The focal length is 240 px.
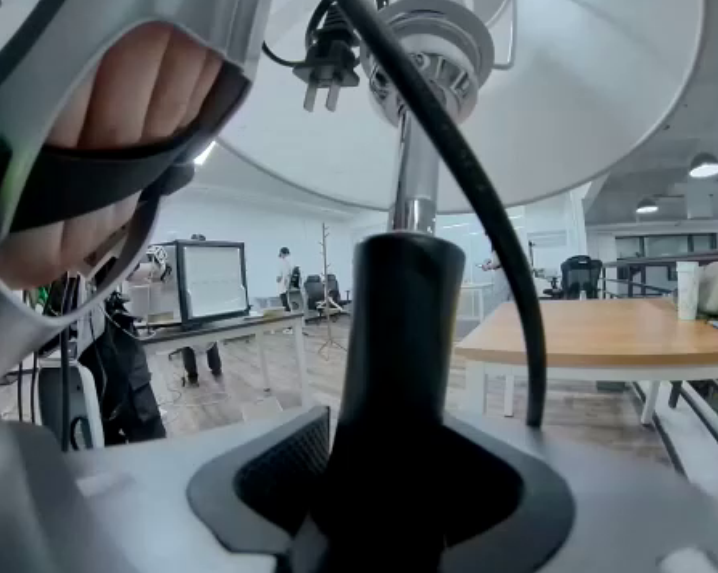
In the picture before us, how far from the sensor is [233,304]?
4.360 ft

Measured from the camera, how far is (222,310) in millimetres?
1282

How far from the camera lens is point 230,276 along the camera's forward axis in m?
1.33

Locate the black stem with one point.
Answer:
[407,345]

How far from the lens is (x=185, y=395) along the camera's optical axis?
6.335 feet

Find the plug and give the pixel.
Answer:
[323, 53]

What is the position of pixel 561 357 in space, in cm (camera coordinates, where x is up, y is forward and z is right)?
(-16.5, 44.1, 46.4)

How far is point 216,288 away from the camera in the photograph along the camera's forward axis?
4.147ft

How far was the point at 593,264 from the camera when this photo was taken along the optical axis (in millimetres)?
2246

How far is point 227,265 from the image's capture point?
4.332ft

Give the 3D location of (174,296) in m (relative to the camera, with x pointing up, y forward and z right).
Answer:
(-0.051, 1.180, -1.018)

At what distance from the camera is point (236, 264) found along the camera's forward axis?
136.0cm

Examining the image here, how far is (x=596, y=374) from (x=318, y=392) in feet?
6.39
